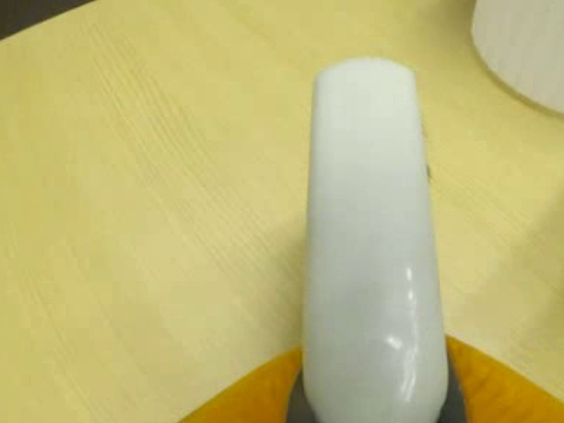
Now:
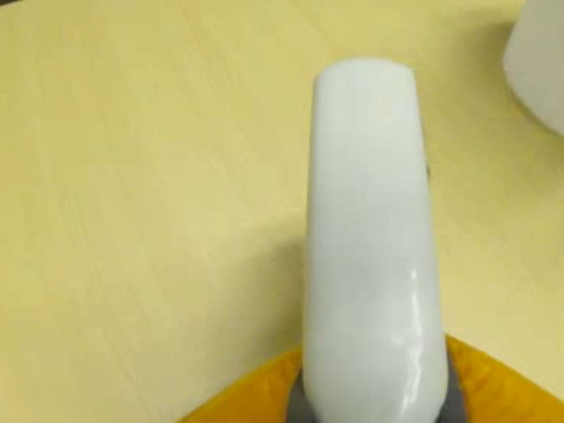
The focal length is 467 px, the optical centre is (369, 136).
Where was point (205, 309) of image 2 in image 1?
[186, 367]
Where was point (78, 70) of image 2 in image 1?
[21, 124]
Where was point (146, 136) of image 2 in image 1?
[97, 185]
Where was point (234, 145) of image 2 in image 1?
[188, 180]
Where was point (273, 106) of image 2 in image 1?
[225, 128]
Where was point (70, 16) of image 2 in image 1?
[9, 67]
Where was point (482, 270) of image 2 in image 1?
[483, 278]
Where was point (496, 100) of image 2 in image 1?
[470, 79]
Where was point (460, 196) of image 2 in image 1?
[446, 197]
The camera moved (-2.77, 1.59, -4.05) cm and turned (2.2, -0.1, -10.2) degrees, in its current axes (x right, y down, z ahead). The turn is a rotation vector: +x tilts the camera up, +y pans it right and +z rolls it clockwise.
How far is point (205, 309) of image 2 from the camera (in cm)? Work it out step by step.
Match in image 1: (186, 367)
Lens distortion: too large to triangulate
Depth by eye ≈ 25.4 cm
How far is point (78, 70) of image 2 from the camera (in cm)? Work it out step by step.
Match in image 1: (21, 124)
Lens distortion: too large to triangulate
Depth by eye ≈ 36.8 cm
